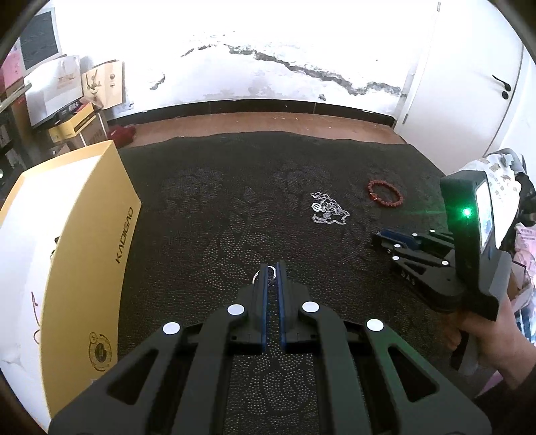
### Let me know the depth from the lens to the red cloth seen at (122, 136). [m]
About 1.052 m from the camera.

